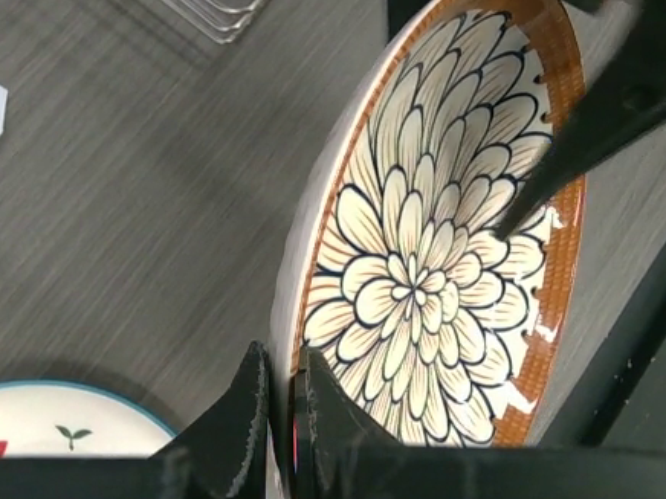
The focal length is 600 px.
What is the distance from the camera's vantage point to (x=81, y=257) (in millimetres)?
341

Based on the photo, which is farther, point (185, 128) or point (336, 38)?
point (336, 38)

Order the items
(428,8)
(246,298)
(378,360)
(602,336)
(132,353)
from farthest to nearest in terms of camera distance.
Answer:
(602,336) → (246,298) → (132,353) → (378,360) → (428,8)

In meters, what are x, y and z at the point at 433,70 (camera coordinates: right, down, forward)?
(0.030, -0.054, 0.188)

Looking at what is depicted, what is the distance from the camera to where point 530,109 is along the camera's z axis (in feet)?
0.79

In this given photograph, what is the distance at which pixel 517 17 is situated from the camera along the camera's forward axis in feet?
0.65

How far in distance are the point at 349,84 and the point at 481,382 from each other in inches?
8.79

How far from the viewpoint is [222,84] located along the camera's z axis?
379 mm

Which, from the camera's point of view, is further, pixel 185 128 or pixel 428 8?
pixel 185 128

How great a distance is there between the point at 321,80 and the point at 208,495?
38.0cm

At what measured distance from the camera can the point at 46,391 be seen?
0.31 metres

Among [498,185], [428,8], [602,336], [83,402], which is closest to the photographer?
[428,8]

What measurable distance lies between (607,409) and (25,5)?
0.46 meters

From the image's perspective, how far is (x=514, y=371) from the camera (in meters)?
0.27

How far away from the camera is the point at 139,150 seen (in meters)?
0.36

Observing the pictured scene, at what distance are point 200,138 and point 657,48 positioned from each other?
275mm

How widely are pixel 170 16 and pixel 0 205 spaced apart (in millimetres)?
155

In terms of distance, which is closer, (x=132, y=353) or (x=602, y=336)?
(x=132, y=353)

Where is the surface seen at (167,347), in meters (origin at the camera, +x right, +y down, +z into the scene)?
(-0.098, 0.058, 0.347)

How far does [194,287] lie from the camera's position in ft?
1.17

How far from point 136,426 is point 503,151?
0.23 meters

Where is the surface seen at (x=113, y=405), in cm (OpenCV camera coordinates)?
(-12.0, 8.5, 31.7)

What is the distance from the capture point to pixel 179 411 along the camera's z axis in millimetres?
344
